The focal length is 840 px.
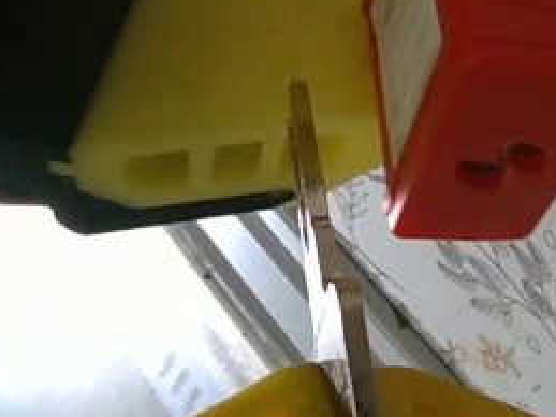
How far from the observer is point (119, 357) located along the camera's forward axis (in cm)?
45.5

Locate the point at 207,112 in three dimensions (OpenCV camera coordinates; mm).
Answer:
(-10, -14, 122)

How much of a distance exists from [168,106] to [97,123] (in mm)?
10

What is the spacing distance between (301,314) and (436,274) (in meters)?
0.07

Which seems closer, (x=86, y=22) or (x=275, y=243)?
(x=86, y=22)

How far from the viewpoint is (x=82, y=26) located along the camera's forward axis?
0.13 m

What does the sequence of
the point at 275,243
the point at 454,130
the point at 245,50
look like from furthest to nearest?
the point at 275,243 → the point at 245,50 → the point at 454,130

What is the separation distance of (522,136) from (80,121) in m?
0.06

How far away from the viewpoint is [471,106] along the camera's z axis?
0.289 ft

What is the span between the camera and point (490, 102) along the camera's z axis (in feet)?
0.29

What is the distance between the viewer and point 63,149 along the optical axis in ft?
0.39

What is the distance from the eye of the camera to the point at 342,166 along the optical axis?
0.13 m

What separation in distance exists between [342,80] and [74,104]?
39 mm

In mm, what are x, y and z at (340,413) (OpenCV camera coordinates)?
(6, 19, 82)

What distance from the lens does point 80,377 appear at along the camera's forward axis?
482mm

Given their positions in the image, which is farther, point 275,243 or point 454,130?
point 275,243

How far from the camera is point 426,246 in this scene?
0.31 metres

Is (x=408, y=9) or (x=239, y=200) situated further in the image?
(x=239, y=200)

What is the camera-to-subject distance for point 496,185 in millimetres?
102

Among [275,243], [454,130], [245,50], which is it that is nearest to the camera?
[454,130]

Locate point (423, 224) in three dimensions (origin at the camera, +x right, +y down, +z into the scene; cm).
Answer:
(1.9, 0.2, 11.0)

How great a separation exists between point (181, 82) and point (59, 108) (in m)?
0.02
